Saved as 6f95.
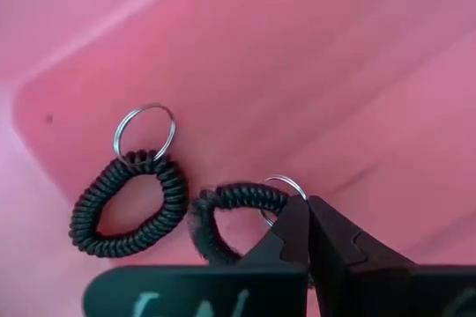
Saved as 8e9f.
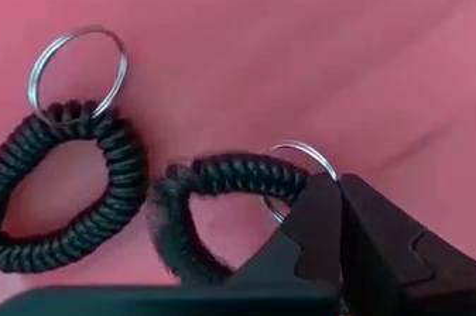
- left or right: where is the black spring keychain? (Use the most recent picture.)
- left
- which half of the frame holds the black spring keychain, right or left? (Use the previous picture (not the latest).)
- left
